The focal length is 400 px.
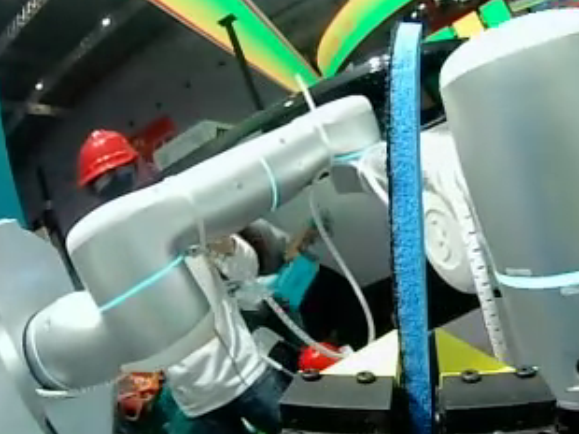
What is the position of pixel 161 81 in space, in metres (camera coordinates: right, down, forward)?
(-2.469, -2.332, 6.712)

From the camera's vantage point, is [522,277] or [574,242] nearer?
[574,242]

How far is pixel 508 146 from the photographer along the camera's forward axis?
0.133m

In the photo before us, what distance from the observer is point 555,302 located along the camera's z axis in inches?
5.22

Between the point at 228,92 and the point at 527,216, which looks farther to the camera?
the point at 228,92

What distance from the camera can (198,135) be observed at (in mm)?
5248

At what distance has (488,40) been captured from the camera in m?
0.135

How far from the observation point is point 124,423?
7.072ft

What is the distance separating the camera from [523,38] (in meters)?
0.120

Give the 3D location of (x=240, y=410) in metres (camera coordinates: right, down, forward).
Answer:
(-0.200, 0.617, 1.183)

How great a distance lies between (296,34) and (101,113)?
13.215ft

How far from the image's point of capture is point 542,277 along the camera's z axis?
0.444 feet

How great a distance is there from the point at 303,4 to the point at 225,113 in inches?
94.69

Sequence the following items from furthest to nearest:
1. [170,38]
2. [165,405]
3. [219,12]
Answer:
[170,38], [219,12], [165,405]

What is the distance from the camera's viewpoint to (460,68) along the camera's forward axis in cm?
14.7

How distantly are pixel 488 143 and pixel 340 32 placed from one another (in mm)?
6947

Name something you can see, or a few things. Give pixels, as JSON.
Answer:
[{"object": "insole", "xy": [411, 227]}]

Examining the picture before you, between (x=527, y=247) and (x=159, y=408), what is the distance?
281.3 cm
